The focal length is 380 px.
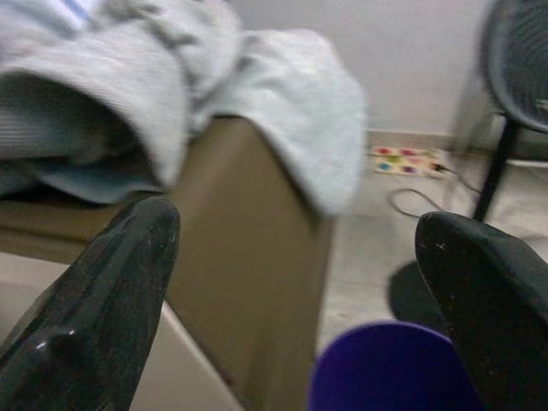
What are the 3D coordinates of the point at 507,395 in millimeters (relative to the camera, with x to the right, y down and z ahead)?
(42, 34, 67)

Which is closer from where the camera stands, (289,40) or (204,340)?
(204,340)

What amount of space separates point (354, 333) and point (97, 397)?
1.878 ft

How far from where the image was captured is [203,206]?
0.18 meters

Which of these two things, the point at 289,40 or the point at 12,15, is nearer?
the point at 12,15

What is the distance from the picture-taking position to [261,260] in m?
0.23

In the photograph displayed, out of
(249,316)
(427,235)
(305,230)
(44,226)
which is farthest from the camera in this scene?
(305,230)

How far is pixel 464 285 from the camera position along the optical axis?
7.9cm

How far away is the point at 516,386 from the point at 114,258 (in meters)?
0.07

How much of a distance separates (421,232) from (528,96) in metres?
0.58

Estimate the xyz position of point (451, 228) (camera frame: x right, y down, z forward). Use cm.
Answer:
(4.0, 0.5, 8.5)

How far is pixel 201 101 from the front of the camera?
194 mm

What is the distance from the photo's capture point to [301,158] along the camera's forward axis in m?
0.27

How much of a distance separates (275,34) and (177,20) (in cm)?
15.6

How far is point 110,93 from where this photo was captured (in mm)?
128

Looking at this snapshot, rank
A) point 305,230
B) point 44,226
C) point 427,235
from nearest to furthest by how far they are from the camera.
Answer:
1. point 427,235
2. point 44,226
3. point 305,230

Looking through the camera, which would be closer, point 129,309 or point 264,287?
point 129,309

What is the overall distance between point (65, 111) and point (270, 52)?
0.605ft

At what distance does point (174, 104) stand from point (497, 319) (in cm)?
14.6

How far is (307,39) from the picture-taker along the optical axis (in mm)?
324

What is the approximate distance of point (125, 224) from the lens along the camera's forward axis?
3.08 inches

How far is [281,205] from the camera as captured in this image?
0.848ft

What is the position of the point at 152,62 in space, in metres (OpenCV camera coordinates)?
(-0.050, -0.059, 0.152)
